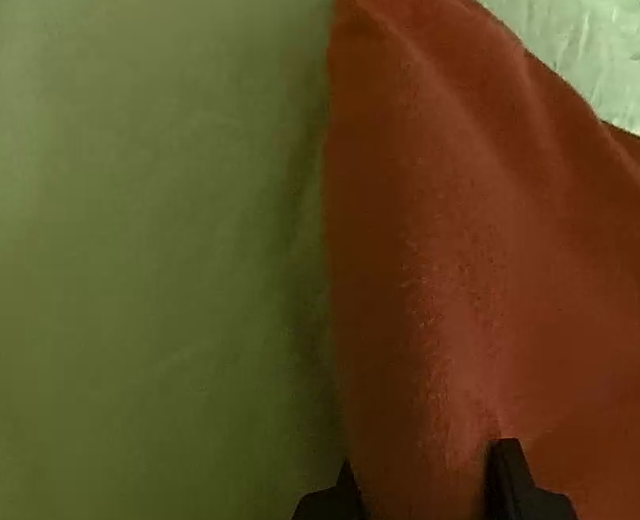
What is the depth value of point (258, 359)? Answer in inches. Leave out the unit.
5.1
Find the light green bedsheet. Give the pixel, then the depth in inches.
(47, 271), 4.5 in
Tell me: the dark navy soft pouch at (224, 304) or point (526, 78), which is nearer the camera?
Dark navy soft pouch not found
